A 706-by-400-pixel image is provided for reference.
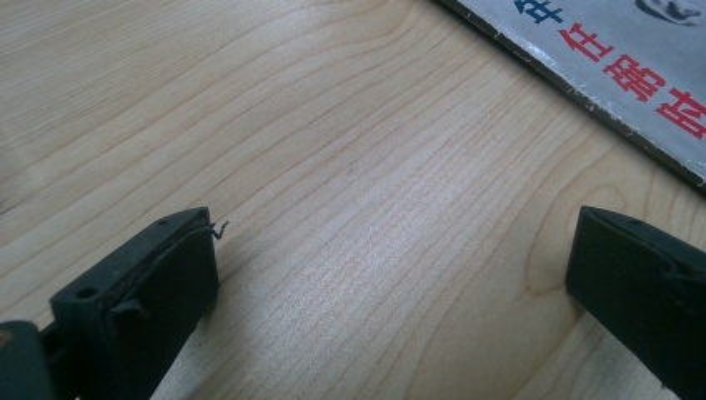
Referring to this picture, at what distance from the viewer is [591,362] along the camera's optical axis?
0.282 feet

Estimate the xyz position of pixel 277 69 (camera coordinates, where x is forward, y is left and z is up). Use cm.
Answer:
(12.9, 2.7, 4.7)

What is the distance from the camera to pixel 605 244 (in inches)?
2.90

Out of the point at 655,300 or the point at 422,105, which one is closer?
the point at 655,300

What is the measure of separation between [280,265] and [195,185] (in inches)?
1.45

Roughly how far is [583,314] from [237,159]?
0.106 m

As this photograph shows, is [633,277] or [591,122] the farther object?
[591,122]

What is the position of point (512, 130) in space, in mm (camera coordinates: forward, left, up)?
(117, -52, 22)

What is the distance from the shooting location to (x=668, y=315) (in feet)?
0.201

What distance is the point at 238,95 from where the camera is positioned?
0.123 meters

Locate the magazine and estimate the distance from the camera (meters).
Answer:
(616, 75), 0.118 meters

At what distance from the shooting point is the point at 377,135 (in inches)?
4.55

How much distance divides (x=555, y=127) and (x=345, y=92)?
70 mm

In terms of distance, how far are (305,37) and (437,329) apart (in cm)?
11.1

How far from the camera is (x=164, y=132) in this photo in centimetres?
11.6

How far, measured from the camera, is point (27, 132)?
117mm

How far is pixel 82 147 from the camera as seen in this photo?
0.114 m

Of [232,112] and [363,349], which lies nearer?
[363,349]
